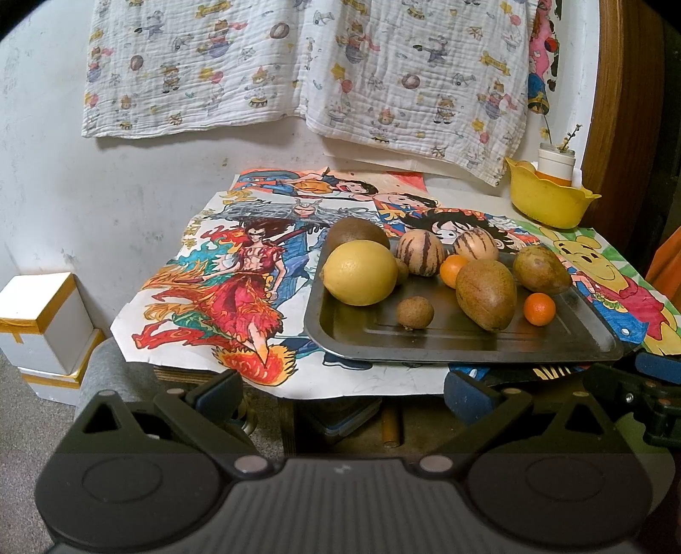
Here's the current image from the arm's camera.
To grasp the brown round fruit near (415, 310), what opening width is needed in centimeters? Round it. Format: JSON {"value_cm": 3}
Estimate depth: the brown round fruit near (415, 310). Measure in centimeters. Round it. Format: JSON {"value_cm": 25}
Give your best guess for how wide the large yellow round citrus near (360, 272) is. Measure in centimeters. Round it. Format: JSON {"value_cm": 6}
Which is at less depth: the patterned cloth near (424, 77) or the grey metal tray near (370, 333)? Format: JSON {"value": "grey metal tray"}
